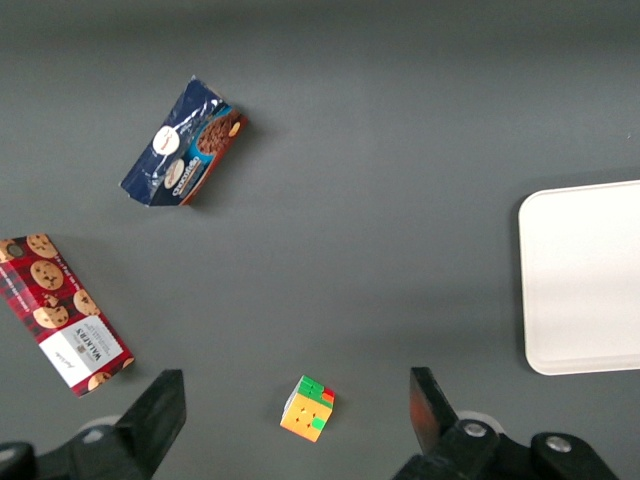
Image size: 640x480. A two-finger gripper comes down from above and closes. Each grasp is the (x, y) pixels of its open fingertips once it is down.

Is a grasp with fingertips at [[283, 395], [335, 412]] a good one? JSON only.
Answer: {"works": true}

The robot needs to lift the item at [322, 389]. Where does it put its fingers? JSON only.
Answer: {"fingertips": [[284, 394], [331, 417]]}

